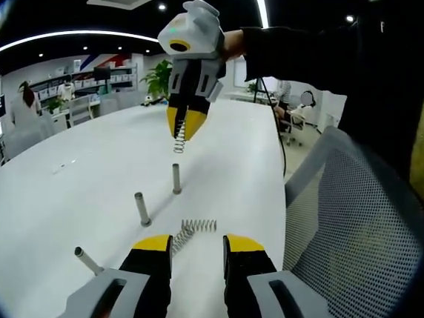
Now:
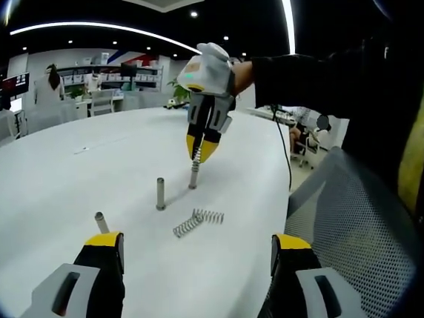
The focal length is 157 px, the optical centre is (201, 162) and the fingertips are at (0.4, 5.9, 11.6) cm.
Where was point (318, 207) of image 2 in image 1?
[319, 195]
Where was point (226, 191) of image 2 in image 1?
[215, 190]
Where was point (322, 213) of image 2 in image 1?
[325, 203]
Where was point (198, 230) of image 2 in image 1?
[191, 245]
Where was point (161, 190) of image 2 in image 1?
[142, 205]
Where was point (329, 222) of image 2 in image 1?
[336, 215]
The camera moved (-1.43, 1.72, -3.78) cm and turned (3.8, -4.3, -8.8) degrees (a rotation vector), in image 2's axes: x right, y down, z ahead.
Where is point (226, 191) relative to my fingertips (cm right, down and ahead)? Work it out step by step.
Same point in image 1: (215, 190)
Lens distortion: small
With the camera's turn undone = (215, 190) rotated by (-3.8, 4.3, 8.8) degrees = (222, 204)
Parallax in y = 204 − 191 = 13 px
Pixels from centre = 204 − 162 = 42 px
Depth = (focal length × move down − pixels from centre × move ahead) ÷ parallax = (157 × 1.72 − 42 × (-3.78)) ÷ 13 = (270.04 − (-158.76)) ÷ 13 = 428.8 ÷ 13 = 33.0 cm
Right of the camera = (x − centre x) × depth ÷ focal length = (226 − 201) × 33.0 ÷ 157 = 5.3 cm
Down from the camera = (y − centre y) × depth ÷ focal length = (191 − 162) × 33.0 ÷ 157 = 6.1 cm
Offset = (right, down, depth) − fingertips = (5.3, 6.1, 33.0) − (0.4, 5.9, 11.6) = (4.9, 0.2, 21.4) cm
Between the fingers? no
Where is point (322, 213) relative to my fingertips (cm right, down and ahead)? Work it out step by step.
Same point in image 1: (325, 203)
Lens distortion: too large to triangulate
Estimated depth ≈ 20.0 cm
Right of the camera ≈ 20.7 cm
Down from the camera ≈ 8.6 cm
Offset = (right, down, depth) − fingertips = (20.7, 8.6, 20.0) − (0.4, 5.9, 11.6) = (20.3, 2.7, 8.4) cm
Between the fingers? no
